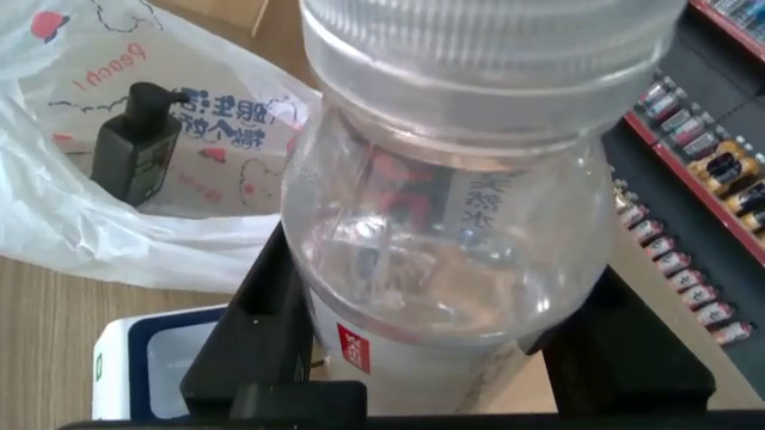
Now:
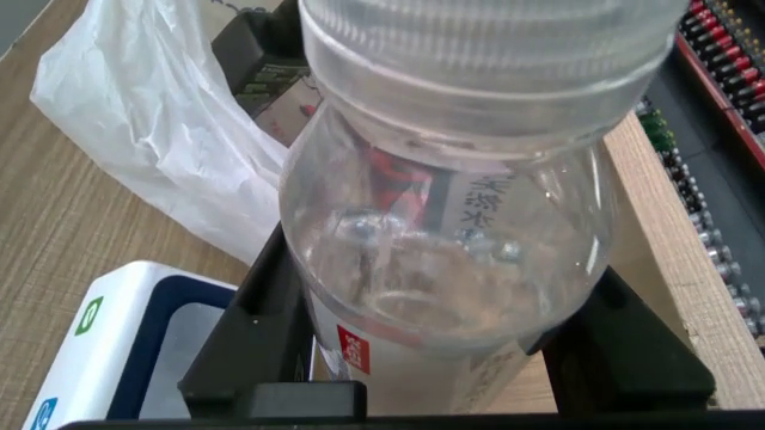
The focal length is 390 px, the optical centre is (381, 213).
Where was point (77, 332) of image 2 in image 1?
[97, 379]
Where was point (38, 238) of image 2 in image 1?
[45, 336]
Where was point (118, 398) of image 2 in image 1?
[133, 402]
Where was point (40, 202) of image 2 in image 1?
[34, 314]
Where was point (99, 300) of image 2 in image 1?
[100, 355]
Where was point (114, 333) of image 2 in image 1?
[115, 370]
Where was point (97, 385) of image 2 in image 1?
[118, 401]
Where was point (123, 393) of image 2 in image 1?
[135, 399]
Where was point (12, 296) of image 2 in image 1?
[47, 377]
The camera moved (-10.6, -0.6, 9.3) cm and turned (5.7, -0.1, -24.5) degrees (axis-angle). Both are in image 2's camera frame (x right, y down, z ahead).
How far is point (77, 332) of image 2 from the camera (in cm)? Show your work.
Same point in image 1: (97, 379)
Lens distortion: small
With the camera's turn undone = (97, 379) rotated by (-5.7, 0.1, 24.5) degrees = (36, 286)
Parallax in y = 286 − 332 = -46 px
Pixels from centre = 286 − 213 = 73 px
Depth = (focal length × move down − pixels from centre × move ahead) / parallax = (390 × (-0.6) − 73 × 9.3) / (-46) = (-234 − 678.9) / (-46) = -912.9 / (-46) = 19.8 cm
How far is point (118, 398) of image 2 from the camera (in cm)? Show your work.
Same point in image 1: (133, 402)
Lens distortion: small
With the camera's turn undone = (133, 402) rotated by (-5.7, 0.1, 24.5) degrees = (58, 323)
Parallax in y = 323 − 398 = -75 px
Pixels from centre = 323 − 213 = 110 px
Depth = (focal length × move down − pixels from centre × move ahead) / parallax = (390 × (-0.6) − 110 × 9.3) / (-75) = (-234 − 1023) / (-75) = -1257 / (-75) = 16.8 cm
